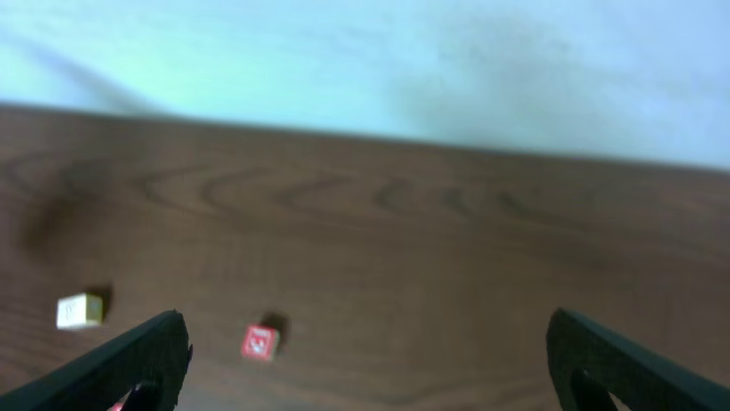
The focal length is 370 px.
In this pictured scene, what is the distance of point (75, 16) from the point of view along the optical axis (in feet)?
1.467

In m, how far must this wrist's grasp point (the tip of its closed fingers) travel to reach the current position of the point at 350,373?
0.357

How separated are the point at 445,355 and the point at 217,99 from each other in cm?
46.3

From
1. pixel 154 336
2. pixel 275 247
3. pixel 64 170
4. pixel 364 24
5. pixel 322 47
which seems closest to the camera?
pixel 154 336

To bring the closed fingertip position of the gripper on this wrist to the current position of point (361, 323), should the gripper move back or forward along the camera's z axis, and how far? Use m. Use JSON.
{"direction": "forward", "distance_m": 0.342}

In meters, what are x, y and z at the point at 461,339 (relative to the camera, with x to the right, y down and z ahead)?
(0.116, 0.158, 0.430)

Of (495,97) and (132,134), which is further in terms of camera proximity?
(132,134)

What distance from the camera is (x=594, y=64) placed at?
0.417m

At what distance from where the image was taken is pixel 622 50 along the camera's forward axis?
0.399m

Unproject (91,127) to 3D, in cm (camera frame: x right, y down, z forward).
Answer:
(-40.1, -11.3, 54.5)

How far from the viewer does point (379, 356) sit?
42.2 centimetres

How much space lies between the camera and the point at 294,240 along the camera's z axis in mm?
478

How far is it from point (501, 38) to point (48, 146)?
628 millimetres

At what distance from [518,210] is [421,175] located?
0.453 feet

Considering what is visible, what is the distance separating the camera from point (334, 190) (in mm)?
508

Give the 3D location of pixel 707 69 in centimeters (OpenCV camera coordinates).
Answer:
(38.2, -14.8, 40.5)

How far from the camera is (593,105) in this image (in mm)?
466

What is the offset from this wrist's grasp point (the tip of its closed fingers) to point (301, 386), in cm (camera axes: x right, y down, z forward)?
(-6.6, 16.8, 31.4)

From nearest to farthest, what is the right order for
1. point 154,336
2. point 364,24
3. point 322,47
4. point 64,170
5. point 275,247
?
point 154,336 → point 364,24 → point 322,47 → point 275,247 → point 64,170

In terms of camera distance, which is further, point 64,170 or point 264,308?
point 64,170

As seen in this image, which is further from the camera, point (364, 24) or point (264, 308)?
point (264, 308)

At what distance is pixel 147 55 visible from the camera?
0.485m

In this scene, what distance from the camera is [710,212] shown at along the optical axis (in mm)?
498

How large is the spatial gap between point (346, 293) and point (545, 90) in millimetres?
352

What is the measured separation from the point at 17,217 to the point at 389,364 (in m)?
0.520

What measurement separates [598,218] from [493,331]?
217 mm

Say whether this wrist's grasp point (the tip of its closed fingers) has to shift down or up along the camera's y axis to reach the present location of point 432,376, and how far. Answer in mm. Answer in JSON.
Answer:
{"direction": "down", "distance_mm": 159}
